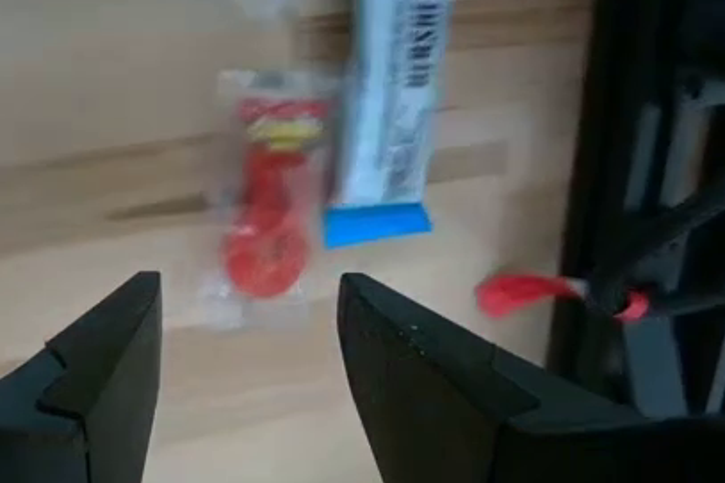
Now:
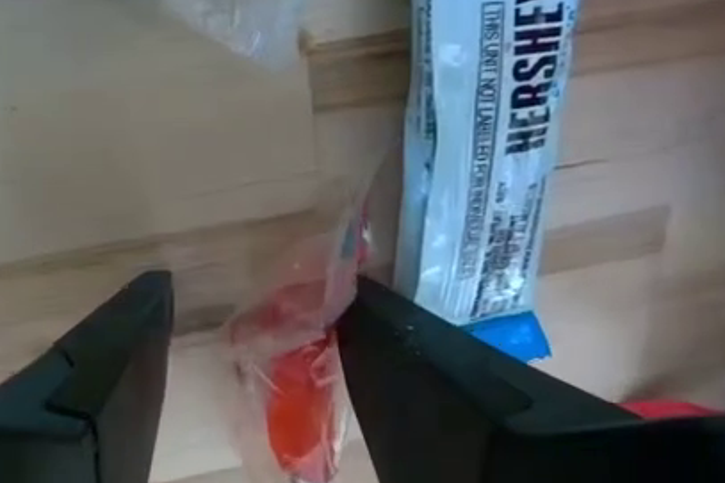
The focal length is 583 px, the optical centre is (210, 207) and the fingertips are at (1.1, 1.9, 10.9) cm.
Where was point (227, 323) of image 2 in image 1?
[212, 205]
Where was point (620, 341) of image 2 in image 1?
[480, 235]
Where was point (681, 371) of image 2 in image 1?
[520, 260]
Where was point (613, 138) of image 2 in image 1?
[469, 92]
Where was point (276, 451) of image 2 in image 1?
[235, 279]
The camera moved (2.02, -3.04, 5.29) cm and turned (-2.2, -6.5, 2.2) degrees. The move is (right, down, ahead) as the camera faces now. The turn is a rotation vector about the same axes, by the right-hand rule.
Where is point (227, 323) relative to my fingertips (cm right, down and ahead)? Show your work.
Same point in image 1: (212, 205)
Lens distortion: small
Without the rotation = (212, 205) rotated by (2.2, 6.5, -2.2) degrees = (278, 181)
Disparity in y = 181 - 323 = -142 px
Pixels from centre = 181 - 207 = -26 px
Depth = (focal length × move down - pixels from centre × move ahead) / disparity = (583 × (-3.04) - (-26) × 5.29) / (-142) = (-1772.32 - (-137.54)) / (-142) = -1634.78 / (-142) = 11.5 cm
Right of the camera = (x - centre x) × depth / focal length = (227 - 210) × 11.5 / 583 = 0.3 cm
Down from the camera = (y - centre y) × depth / focal length = (323 - 207) × 11.5 / 583 = 2.3 cm
From the fingertips = (right, down, depth) - fingertips = (0.3, 2.3, 11.5) - (1.1, 1.9, 10.9) = (-0.8, 0.4, 0.6) cm
Between the fingers? yes
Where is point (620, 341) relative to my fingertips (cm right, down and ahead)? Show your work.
Same point in image 1: (480, 235)
Lens distortion: small
Without the rotation = (480, 235) rotated by (2.2, 6.5, -2.2) degrees = (565, 201)
Disparity in y = 201 - 341 = -140 px
Pixels from centre = 201 - 207 = -6 px
Depth = (focal length × move down - pixels from centre × move ahead) / disparity = (583 × (-3.04) - (-6) × 5.29) / (-140) = (-1772.32 - (-31.74)) / (-140) = -1740.58 / (-140) = 12.4 cm
Right of the camera ≈ 8.9 cm
Down from the camera ≈ 2.9 cm
From the fingertips = (right, down, depth) - fingertips = (8.9, 2.9, 12.4) - (1.1, 1.9, 10.9) = (7.8, 1.0, 1.5) cm
Between the fingers? no
